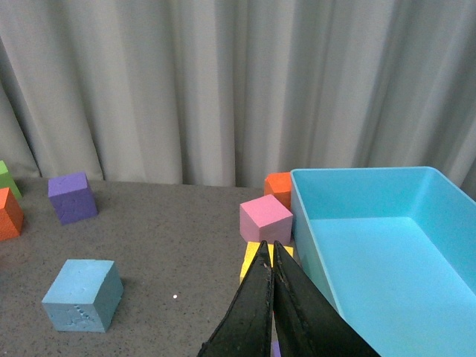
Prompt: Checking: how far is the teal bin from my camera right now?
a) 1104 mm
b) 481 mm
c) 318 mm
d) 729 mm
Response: b

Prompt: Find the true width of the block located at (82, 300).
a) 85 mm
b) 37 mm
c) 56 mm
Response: a

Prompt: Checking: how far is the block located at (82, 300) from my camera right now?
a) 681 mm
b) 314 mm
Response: b

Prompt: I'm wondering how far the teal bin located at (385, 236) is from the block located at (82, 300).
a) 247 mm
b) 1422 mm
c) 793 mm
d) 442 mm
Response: d

